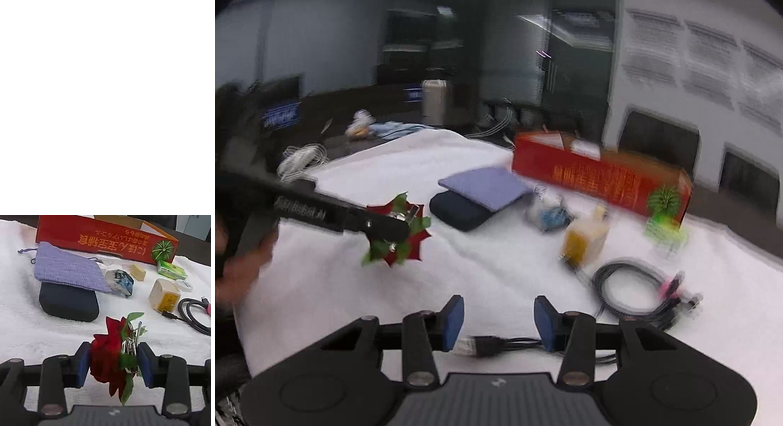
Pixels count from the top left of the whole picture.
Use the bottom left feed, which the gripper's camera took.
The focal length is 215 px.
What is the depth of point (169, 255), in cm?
49.2
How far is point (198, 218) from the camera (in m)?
3.27
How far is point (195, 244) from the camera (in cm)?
103.5
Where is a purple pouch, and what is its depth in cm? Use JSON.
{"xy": [66, 271], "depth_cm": 25.9}
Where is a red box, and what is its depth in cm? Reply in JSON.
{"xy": [99, 238], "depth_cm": 42.1}
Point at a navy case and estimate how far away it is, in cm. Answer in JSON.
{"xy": [69, 304], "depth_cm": 22.7}
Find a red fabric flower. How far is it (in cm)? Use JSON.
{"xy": [112, 351], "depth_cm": 13.3}
